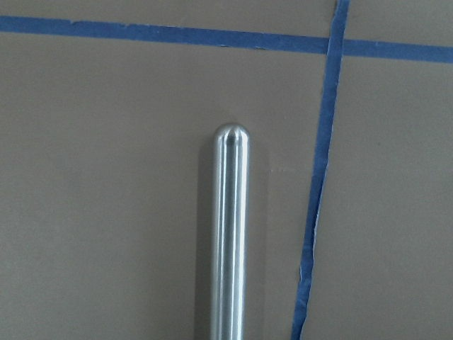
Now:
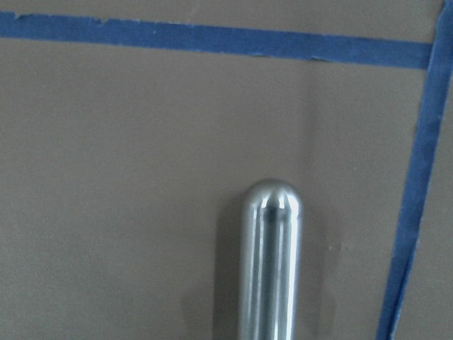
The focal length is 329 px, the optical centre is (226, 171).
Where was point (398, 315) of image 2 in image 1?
[318, 216]
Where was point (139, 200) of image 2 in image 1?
[148, 140]
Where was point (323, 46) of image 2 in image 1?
[262, 40]
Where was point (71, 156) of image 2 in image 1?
[105, 111]
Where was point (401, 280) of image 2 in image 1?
[319, 192]
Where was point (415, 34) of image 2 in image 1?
[318, 32]
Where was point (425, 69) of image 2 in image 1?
[325, 53]
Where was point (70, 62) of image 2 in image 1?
[105, 51]
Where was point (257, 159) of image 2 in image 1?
[224, 112]
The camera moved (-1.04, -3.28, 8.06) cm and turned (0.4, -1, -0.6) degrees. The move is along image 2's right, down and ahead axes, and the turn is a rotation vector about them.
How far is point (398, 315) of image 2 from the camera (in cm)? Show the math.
Same point in image 1: (318, 216)
Lens distortion: small
With the camera's turn undone = (318, 216) rotated by (-0.4, 1, 0.6) degrees = (324, 220)
Disparity in y = 220 − 315 = -95 px
Pixels from centre = 220 − 171 = 49 px
Depth = (focal length × move down − pixels from centre × move ahead) / disparity = (329 × (-3.28) − 49 × 8.06) / (-95) = (-1079.12 − 394.94) / (-95) = -1474.06 / (-95) = 15.5 cm
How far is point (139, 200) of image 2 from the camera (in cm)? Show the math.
Same point in image 1: (148, 140)
Lens distortion: small
With the camera's turn undone = (148, 140) rotated by (-0.4, 1, 0.6) degrees = (154, 142)
Disparity in y = 142 − 200 = -58 px
Pixels from centre = 142 − 171 = -29 px
Depth = (focal length × move down − pixels from centre × move ahead) / disparity = (329 × (-3.28) − (-29) × 8.06) / (-58) = (-1079.12 − (-233.74)) / (-58) = -845.38 / (-58) = 14.6 cm
